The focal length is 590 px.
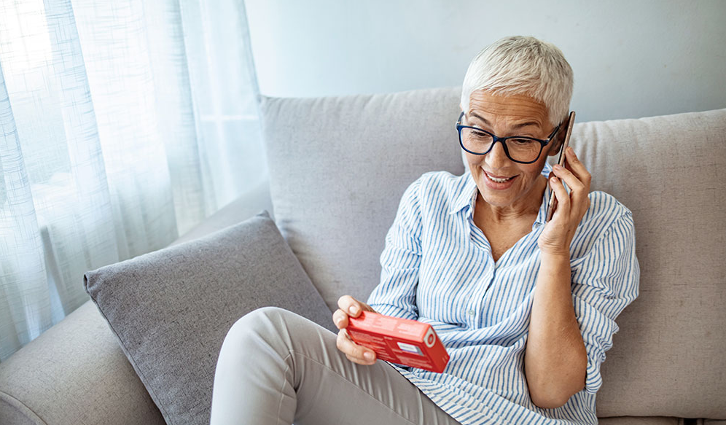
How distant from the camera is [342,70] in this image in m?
1.99

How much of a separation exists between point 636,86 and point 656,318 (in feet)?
2.39

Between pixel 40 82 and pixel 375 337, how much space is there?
3.09ft

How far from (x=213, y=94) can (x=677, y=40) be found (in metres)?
1.45

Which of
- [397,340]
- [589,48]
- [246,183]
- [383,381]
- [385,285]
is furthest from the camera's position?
[246,183]

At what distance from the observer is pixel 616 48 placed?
66.5 inches

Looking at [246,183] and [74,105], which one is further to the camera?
[246,183]

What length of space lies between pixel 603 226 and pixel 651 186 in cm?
22

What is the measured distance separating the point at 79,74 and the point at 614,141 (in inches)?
49.6

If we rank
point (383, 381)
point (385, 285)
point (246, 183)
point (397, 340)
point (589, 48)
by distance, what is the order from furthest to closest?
1. point (246, 183)
2. point (589, 48)
3. point (385, 285)
4. point (383, 381)
5. point (397, 340)

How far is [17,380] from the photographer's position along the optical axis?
1128 mm

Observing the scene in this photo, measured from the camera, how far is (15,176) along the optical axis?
4.10ft

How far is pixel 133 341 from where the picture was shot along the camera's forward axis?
1.22m

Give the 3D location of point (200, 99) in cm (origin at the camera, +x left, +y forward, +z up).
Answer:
(55, 199, 38)

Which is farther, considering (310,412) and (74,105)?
(74,105)

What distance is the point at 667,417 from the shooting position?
1.37 meters

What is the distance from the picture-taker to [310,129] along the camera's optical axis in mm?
1629

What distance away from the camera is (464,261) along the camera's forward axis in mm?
1306

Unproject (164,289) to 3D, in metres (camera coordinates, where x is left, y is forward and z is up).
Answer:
(0.43, 1.29, -0.17)

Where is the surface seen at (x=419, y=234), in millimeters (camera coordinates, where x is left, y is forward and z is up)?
(-133, 1393, -51)

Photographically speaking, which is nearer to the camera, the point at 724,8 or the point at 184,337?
the point at 184,337

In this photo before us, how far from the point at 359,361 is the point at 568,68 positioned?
698 millimetres

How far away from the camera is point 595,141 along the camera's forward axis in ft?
4.58
